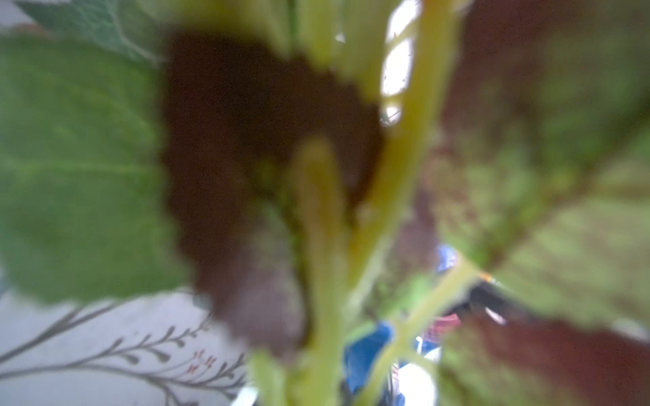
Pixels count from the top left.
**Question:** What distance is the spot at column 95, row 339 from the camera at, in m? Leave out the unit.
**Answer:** 0.052

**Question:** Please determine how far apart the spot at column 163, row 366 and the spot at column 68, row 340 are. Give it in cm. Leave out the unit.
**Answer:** 2.2

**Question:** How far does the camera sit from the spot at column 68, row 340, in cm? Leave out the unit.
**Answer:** 4.9

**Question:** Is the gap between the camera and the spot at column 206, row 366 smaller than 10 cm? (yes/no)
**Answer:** yes

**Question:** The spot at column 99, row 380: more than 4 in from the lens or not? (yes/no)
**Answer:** no

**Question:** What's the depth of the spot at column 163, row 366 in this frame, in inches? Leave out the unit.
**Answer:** 2.4

